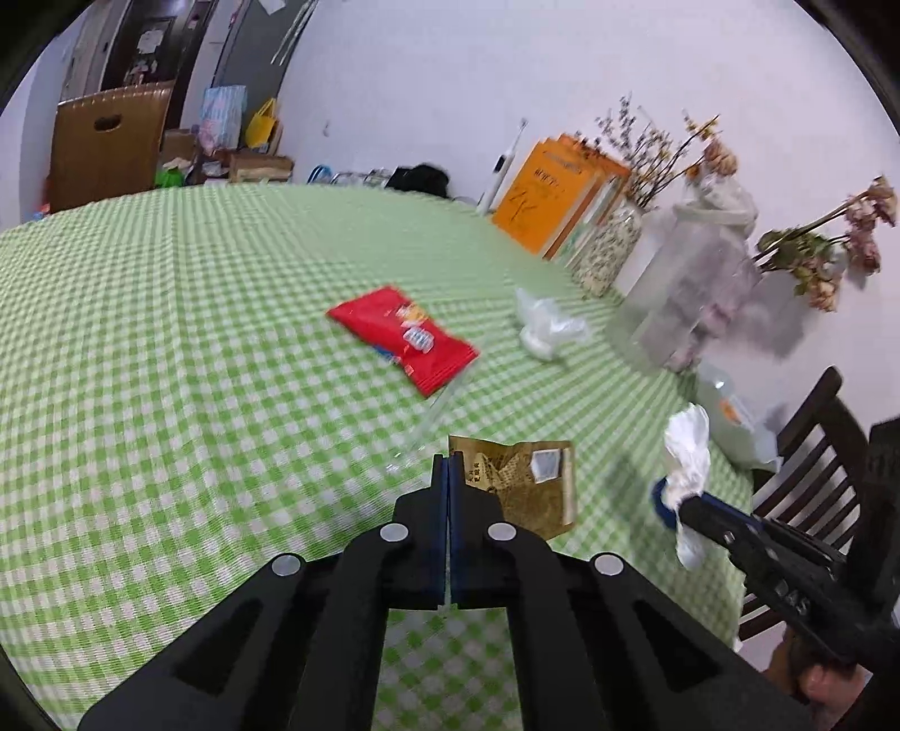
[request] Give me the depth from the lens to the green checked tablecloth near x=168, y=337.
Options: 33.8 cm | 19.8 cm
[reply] 19.8 cm
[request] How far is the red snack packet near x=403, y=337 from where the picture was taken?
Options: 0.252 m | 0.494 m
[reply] 0.252 m
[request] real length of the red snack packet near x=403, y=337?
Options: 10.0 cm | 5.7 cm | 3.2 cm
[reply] 10.0 cm
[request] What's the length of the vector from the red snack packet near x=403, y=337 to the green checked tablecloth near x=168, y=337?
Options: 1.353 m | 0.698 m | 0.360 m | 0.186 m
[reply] 0.186 m
